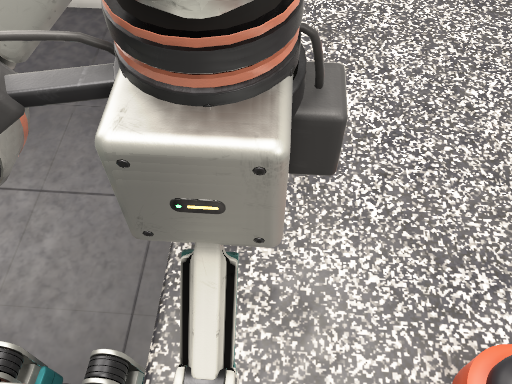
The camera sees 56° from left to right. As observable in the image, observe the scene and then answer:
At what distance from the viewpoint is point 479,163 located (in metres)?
0.694

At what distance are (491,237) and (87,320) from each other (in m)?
1.273

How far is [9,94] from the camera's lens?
0.554ft

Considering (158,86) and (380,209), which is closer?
(158,86)

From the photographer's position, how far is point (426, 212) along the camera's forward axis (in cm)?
64.5

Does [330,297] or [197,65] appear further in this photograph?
[330,297]

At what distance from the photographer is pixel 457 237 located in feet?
2.043

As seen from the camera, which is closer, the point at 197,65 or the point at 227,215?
the point at 197,65

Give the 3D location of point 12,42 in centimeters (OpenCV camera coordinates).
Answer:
(-21.0, -12.9, 41.8)

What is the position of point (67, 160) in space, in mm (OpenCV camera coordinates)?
(-740, -124, 1899)

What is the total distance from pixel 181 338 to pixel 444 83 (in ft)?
2.348

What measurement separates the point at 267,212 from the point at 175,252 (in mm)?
464

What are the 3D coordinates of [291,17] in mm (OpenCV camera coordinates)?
(10, -51, 143)

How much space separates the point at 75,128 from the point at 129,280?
2.483 feet

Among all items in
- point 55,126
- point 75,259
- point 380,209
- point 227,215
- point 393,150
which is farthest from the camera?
point 55,126

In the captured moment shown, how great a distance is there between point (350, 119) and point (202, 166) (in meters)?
0.628

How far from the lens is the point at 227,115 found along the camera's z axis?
0.148 meters

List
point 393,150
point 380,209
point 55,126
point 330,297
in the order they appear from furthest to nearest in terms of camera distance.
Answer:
point 55,126
point 393,150
point 380,209
point 330,297

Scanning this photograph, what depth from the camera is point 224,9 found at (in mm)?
123

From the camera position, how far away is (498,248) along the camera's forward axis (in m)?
0.613

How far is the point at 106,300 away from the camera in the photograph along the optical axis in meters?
1.560

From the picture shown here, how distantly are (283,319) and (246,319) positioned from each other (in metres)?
0.043

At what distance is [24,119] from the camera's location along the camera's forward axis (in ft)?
1.598
